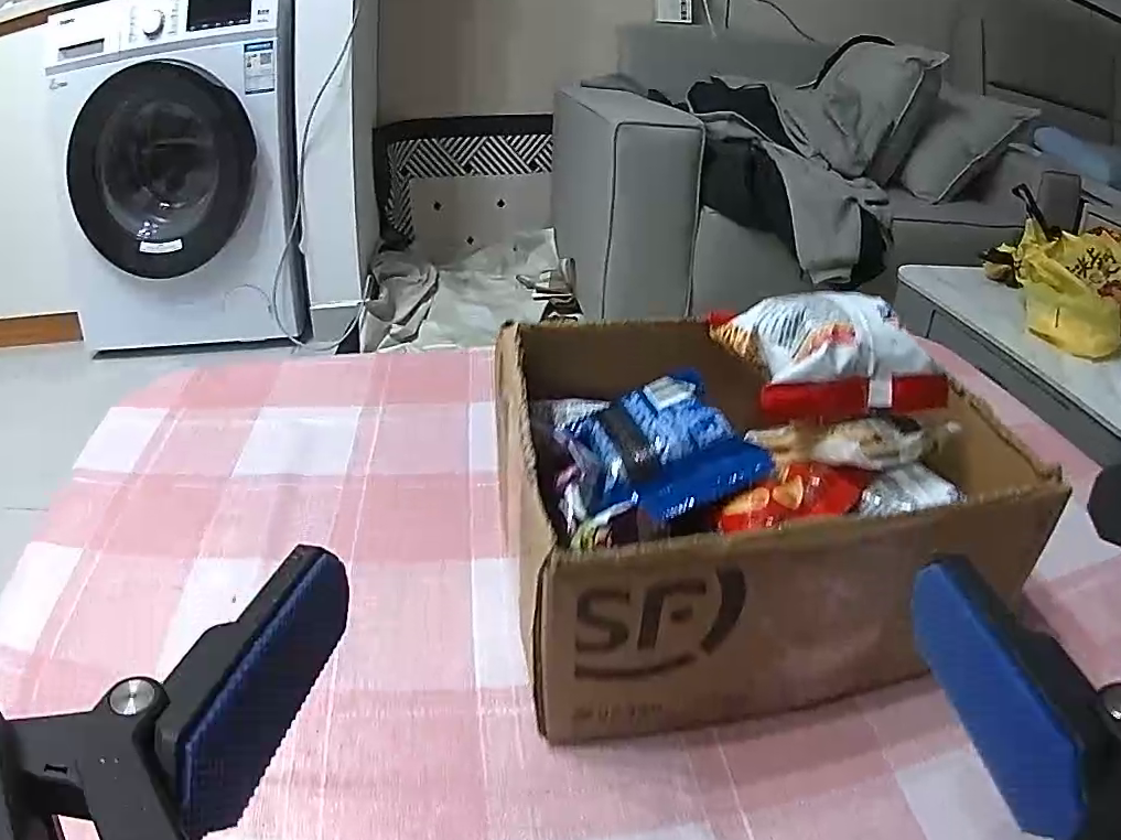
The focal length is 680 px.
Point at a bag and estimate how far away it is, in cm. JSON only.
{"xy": [1086, 284], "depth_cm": 82.3}
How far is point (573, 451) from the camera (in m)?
0.245
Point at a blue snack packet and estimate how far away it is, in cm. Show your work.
Location: (657, 449)
Endpoints: (582, 487), (728, 422)
Size in the image = √((728 - 582)² + (487 - 422)²) = 160 px
True size ≈ 5.8 cm
Distance from the camera = focal length × true size / size in the image = 680 × 5.8 / 160 = 24.6 cm
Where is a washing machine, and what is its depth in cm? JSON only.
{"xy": [166, 86], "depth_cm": 112.1}
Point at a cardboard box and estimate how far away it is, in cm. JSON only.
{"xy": [676, 633], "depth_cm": 19.8}
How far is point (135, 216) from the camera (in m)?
1.225
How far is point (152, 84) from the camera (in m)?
1.109
